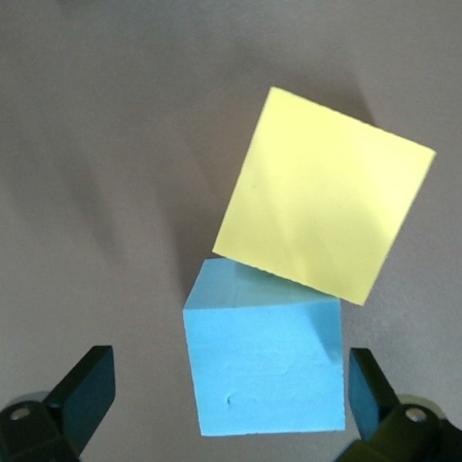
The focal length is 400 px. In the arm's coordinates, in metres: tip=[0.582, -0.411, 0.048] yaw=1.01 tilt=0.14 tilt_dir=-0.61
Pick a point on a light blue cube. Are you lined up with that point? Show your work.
Light blue cube: at (265, 364)
Spot straight below the gripper: (231, 370)
Offset right in the picture ≈ 0.014 m
Offset up in the picture ≈ 0.009 m
Picture right, in the arm's axes = (cos(yaw), sin(yaw)) = (cos(1.01), sin(1.01)) = (0.532, 0.847)
Picture up, in the arm's axes = (-sin(yaw), cos(yaw)) = (-0.847, 0.532)
Move = offset right × picture right + offset up × picture up = 0.014 × (0.532, 0.847) + 0.009 × (-0.847, 0.532) = (0.000, 0.017) m
Target = tip + move = (0.582, -0.411) + (0.000, 0.017) = (0.582, -0.394) m
Distance to move = √(0.000² + 0.017²) = 0.017 m
Lined up (within 0.02 m)? 0.017 < 0.02, so yes
